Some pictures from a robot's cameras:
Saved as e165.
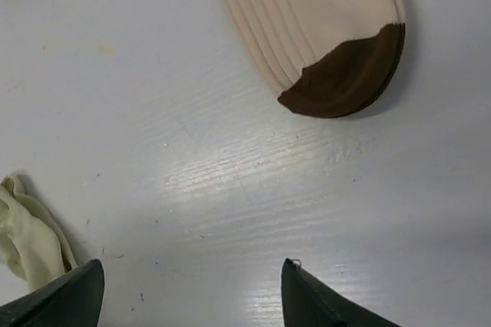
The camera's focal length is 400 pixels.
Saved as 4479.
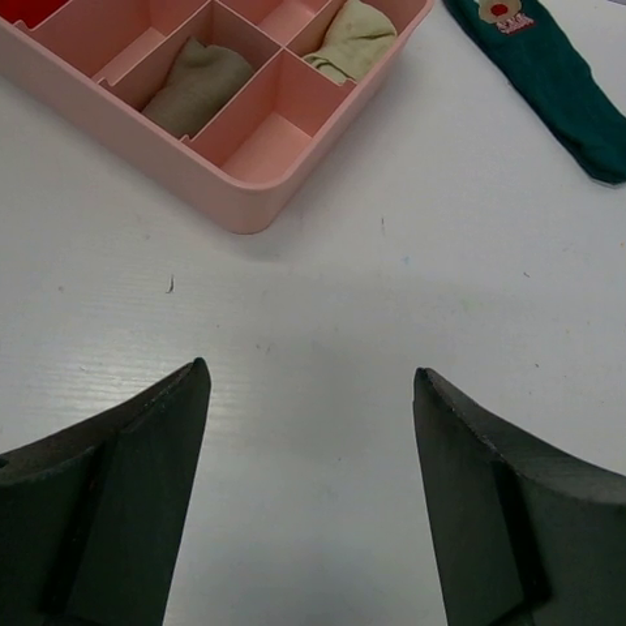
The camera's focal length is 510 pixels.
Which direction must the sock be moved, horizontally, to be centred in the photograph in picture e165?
left
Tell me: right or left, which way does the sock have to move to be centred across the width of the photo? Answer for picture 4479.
right
